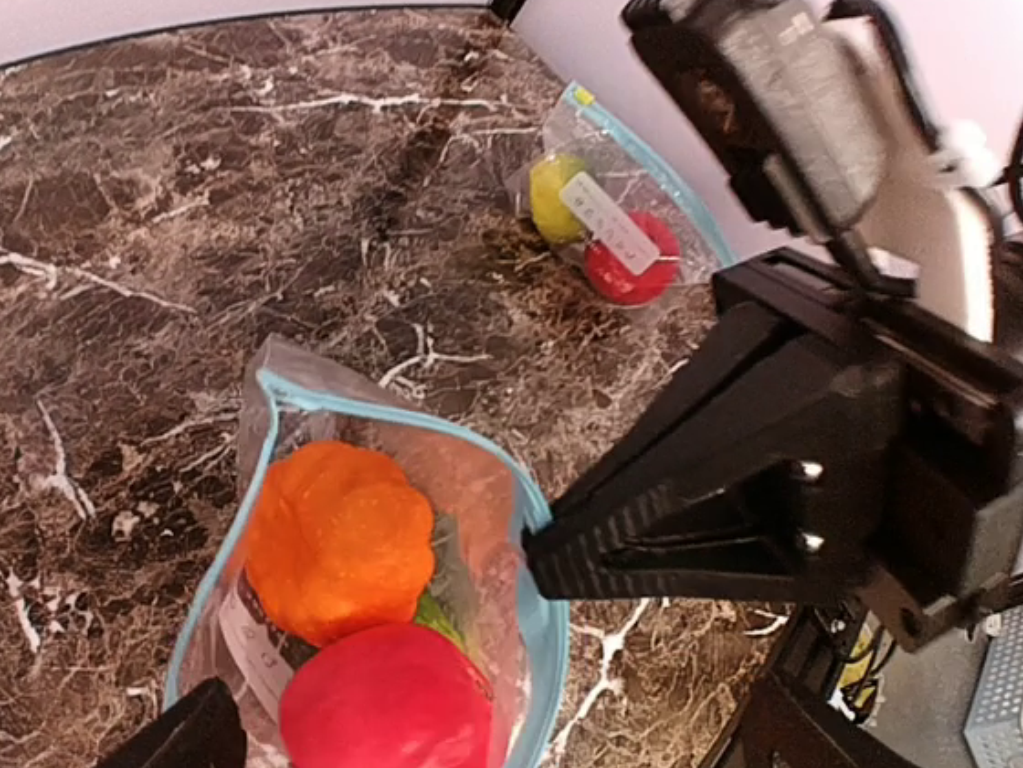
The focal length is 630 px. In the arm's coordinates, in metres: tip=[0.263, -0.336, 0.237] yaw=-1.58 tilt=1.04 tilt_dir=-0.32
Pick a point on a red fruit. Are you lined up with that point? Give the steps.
Red fruit: at (384, 715)
Going straight down, the gripper lands at: (346, 719)
Error right in the picture ~ 0.010 m
Error up in the picture ~ 0.002 m
Picture right, in the arm's axes = (cos(yaw), sin(yaw)) = (cos(-1.58), sin(-1.58)) = (-0.009, -1.000)
Picture up, in the arm's axes = (-sin(yaw), cos(yaw)) = (1.000, -0.009)
Move = error right * picture right + error up * picture up = 0.010 * (-0.009, -1.000) + 0.002 * (1.000, -0.009) = (0.002, -0.010) m
Target = tip + move = (0.263, -0.336) + (0.002, -0.010) = (0.265, -0.346) m
Length of the move = sqrt(0.002**2 + (-0.010)**2) = 0.010 m
Lined up (within 0.02 m)? 0.010 < 0.02, so yes
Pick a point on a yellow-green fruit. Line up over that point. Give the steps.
Yellow-green fruit: at (552, 172)
Going straight down, the gripper lands at: (346, 719)
Error right in the picture ~ 0.140 m
Error up in the picture ~ 0.374 m
Picture right, in the arm's axes = (cos(yaw), sin(yaw)) = (cos(-1.58), sin(-1.58)) = (-0.009, -1.000)
Picture up, in the arm's axes = (-sin(yaw), cos(yaw)) = (1.000, -0.009)
Move = error right * picture right + error up * picture up = 0.140 * (-0.009, -1.000) + 0.374 * (1.000, -0.009) = (0.373, -0.143) m
Target = tip + move = (0.263, -0.336) + (0.373, -0.143) = (0.636, -0.479) m
Length of the move = sqrt(0.373**2 + (-0.143)**2) = 0.399 m
Lined up already (within 0.02 m)? 0.399 >= 0.02, so no
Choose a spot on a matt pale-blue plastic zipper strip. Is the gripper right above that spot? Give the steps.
Matt pale-blue plastic zipper strip: at (685, 198)
Going straight down, the gripper lands at: (346, 719)
Error right in the picture ~ 0.222 m
Error up in the picture ~ 0.340 m
Picture right, in the arm's axes = (cos(yaw), sin(yaw)) = (cos(-1.58), sin(-1.58)) = (-0.009, -1.000)
Picture up, in the arm's axes = (-sin(yaw), cos(yaw)) = (1.000, -0.009)
Move = error right * picture right + error up * picture up = 0.222 * (-0.009, -1.000) + 0.340 * (1.000, -0.009) = (0.338, -0.225) m
Target = tip + move = (0.263, -0.336) + (0.338, -0.225) = (0.601, -0.561) m
Length of the move = sqrt(0.338**2 + (-0.225)**2) = 0.406 m
Lined up (within 0.02 m)? 0.406 >= 0.02, so no
